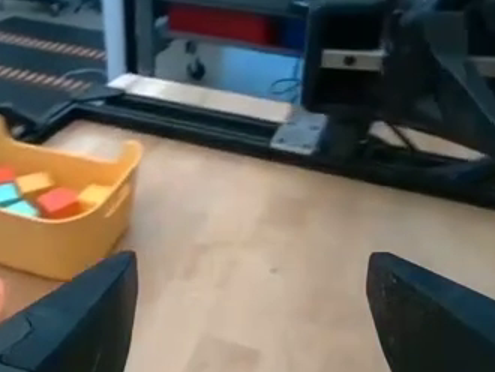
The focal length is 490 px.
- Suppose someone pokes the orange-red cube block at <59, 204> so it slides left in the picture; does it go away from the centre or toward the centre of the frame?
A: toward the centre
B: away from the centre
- B
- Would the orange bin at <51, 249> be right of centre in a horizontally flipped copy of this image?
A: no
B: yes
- B
